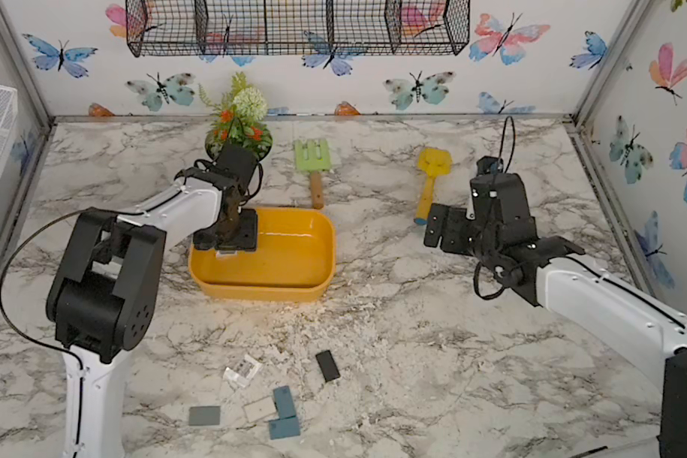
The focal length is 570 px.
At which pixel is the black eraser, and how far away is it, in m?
(324, 358), 0.897 m
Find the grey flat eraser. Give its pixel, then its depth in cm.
(197, 415), 84.8 cm
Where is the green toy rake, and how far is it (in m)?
(312, 156), 1.171 m
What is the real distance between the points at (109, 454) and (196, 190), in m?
0.32
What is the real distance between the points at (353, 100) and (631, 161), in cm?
56.6
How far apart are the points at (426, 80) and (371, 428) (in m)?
0.71
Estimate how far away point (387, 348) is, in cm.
91.3
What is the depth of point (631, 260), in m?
1.04
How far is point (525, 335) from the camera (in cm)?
92.6
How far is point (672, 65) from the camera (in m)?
0.99
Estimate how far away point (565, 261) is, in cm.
61.8
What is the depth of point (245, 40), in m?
1.11
